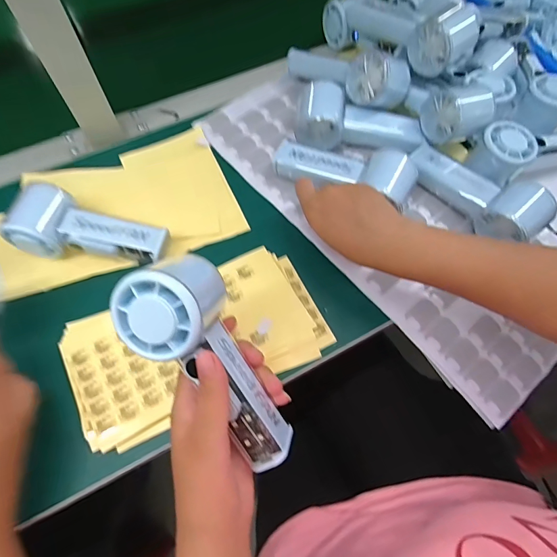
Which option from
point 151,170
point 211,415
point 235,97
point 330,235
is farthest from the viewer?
point 235,97

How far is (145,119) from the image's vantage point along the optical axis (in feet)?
1.572

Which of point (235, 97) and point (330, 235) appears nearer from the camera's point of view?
point (330, 235)

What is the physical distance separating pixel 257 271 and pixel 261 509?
1.122 feet

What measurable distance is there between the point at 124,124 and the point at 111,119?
35 mm

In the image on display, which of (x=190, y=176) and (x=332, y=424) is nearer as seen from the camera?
(x=190, y=176)

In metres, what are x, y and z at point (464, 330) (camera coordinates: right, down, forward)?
(0.184, 0.051, 0.373)

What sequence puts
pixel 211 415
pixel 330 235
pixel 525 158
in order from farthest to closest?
pixel 525 158, pixel 330 235, pixel 211 415

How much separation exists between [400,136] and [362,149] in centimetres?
4.5

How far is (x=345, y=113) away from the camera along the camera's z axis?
44.8cm

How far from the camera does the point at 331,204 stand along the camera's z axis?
34.8 cm

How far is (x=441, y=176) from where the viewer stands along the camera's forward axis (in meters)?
0.416

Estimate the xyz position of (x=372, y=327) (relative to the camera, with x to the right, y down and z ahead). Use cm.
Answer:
(9.4, 4.9, 37.4)

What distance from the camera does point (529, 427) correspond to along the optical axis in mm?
867

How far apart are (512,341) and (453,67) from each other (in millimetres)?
332

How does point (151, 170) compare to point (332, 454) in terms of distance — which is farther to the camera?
point (332, 454)

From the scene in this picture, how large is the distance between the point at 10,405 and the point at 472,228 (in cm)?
45.9

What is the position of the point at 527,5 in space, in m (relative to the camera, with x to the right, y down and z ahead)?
(0.372, -0.407, 0.562)

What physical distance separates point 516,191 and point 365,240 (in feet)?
0.666

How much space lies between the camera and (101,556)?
0.466 m

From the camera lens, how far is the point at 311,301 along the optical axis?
385 millimetres

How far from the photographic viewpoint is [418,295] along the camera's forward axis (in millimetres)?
386

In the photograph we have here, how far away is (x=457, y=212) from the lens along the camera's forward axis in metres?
0.423
